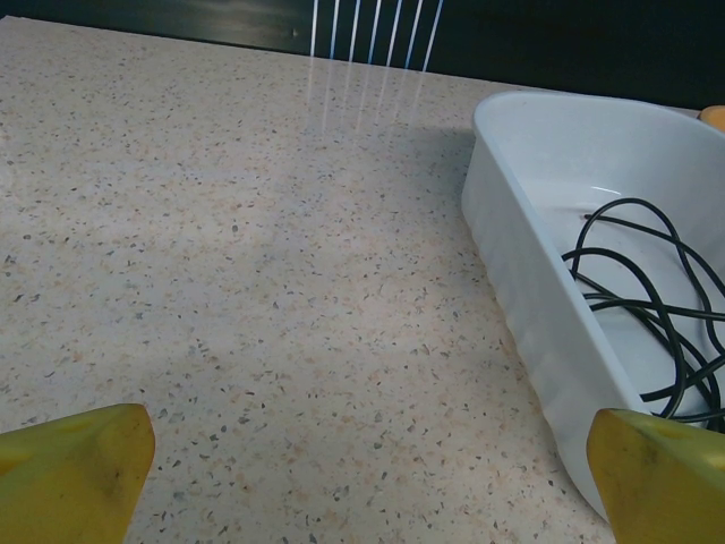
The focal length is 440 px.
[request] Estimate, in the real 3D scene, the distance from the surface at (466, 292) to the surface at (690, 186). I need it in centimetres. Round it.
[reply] 17 cm
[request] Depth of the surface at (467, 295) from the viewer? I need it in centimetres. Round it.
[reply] 23 cm
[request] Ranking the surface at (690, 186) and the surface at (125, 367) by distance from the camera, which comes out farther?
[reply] the surface at (690, 186)
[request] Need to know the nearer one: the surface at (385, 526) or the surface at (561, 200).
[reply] the surface at (385, 526)
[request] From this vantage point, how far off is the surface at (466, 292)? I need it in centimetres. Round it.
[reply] 23 cm
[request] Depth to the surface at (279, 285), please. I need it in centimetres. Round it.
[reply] 22 cm
